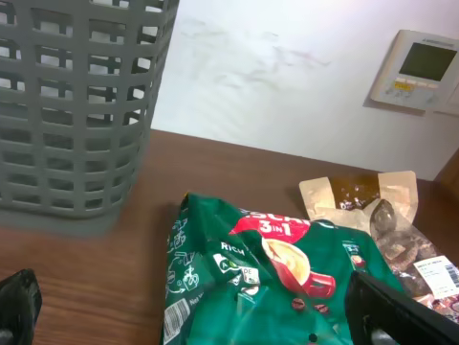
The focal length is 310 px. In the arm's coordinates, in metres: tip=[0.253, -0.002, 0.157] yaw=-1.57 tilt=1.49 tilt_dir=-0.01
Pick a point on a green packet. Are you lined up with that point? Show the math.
Green packet: pixel (260, 266)
Going straight down, the gripper lands: below the image
Offset right in the image ≈ 0.075 m
Offset up in the image ≈ 0.121 m
Image right, in the arm's axes = (cos(yaw), sin(yaw)) = (cos(-1.57), sin(-1.57)) = (0.001, -1.000)
Image up, in the arm's axes = (-sin(yaw), cos(yaw)) = (1.000, 0.001)
Move = offset right × image right + offset up × image up = 0.075 × (0.001, -1.000) + 0.121 × (1.000, 0.001) = (0.121, -0.075) m
Target = tip + move = (0.253, -0.002) + (0.121, -0.075) = (0.374, -0.077) m
Distance to move = √(0.121² + (-0.075)²) = 0.142 m
Lined up (within 0.02 m)? 0.142 ≥ 0.02, so no
